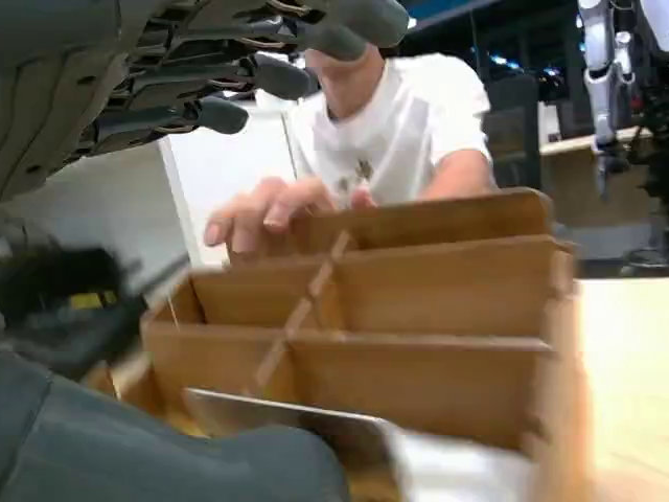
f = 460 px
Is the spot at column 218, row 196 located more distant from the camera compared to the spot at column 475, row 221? Yes.
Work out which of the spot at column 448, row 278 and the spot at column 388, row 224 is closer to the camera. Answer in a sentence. Measured from the camera, the closer of the spot at column 448, row 278 and the spot at column 388, row 224 is the spot at column 448, row 278.
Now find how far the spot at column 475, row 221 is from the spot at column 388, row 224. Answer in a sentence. The 3D distance between the spot at column 388, row 224 and the spot at column 475, row 221 comes to 4.1 cm.
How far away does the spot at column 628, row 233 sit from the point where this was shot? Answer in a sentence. The z-distance from the camera to the spot at column 628, row 233 is 261.6 cm.
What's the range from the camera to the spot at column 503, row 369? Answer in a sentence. The spot at column 503, row 369 is at a depth of 14.7 cm.
